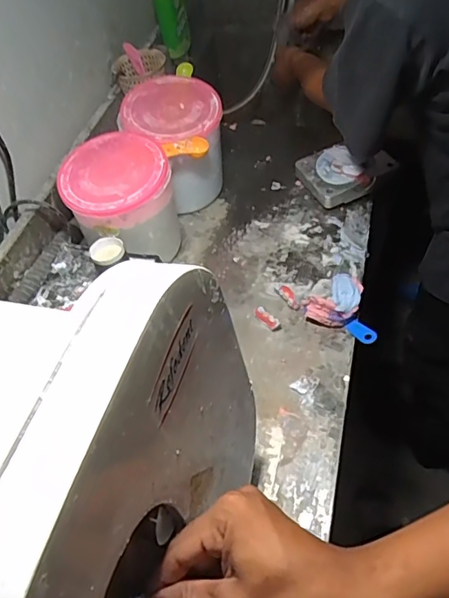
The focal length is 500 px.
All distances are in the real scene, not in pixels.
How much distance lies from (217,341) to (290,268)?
388mm

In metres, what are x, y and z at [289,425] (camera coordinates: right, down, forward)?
(0.078, 0.152, 0.609)

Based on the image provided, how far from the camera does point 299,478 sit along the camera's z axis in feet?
1.87

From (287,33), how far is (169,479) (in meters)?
0.97

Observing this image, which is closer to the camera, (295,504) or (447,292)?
(295,504)

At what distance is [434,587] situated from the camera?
0.30 metres

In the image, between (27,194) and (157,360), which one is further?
(27,194)

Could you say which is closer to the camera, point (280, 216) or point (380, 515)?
point (280, 216)

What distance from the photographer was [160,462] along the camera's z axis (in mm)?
308

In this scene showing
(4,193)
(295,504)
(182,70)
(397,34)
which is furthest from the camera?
(182,70)

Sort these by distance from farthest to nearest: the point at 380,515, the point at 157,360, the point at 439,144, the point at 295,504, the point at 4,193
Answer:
the point at 380,515 > the point at 4,193 > the point at 439,144 > the point at 295,504 > the point at 157,360

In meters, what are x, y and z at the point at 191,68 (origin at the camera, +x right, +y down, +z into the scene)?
(-0.055, -0.379, 0.796)

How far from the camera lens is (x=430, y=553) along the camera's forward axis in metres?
0.31

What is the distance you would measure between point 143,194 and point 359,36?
31.5 cm

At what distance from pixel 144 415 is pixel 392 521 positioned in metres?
1.20

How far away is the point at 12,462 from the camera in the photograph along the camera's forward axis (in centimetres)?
22.9

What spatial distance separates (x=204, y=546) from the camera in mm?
321

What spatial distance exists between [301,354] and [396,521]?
2.746 feet

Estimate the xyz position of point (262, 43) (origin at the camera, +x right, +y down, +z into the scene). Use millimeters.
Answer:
(93, -621, 1183)

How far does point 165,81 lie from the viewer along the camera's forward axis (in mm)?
781

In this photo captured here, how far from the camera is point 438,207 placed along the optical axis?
702mm

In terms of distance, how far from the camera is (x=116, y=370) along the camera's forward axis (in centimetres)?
25.2

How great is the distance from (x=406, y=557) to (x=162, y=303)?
0.21 metres
